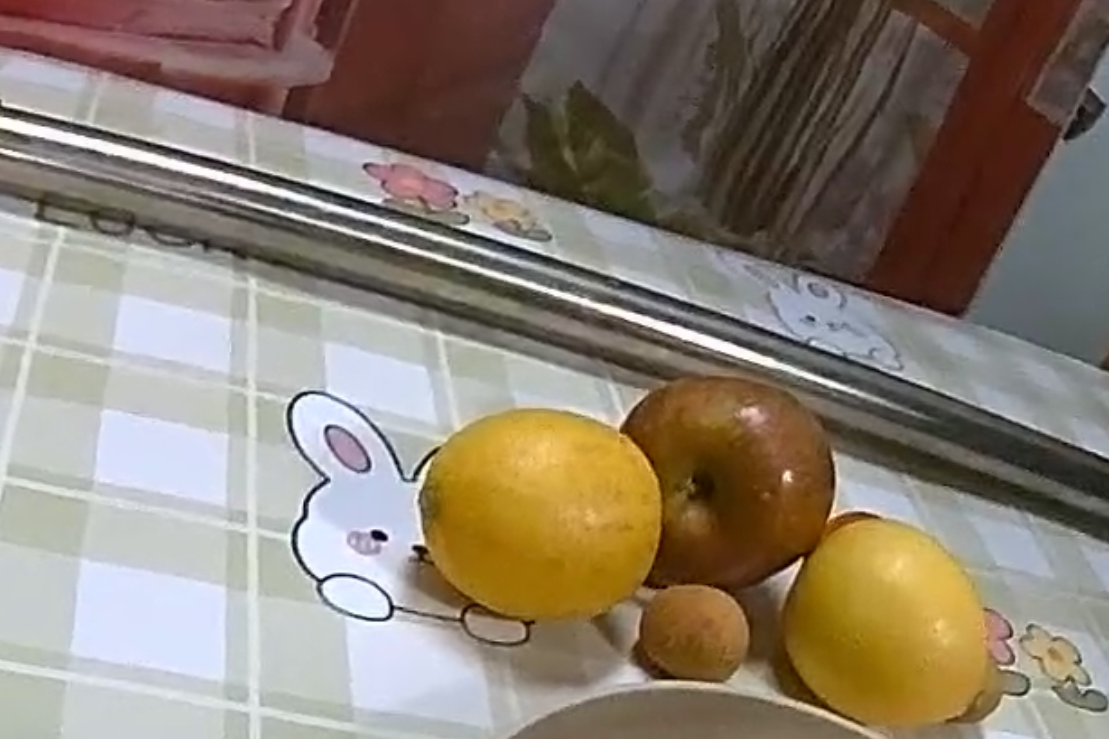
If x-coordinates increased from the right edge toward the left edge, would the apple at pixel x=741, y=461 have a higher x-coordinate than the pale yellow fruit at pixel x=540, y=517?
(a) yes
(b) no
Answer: (b) no
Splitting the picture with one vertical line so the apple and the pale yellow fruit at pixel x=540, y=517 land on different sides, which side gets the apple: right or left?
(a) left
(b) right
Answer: (b) right
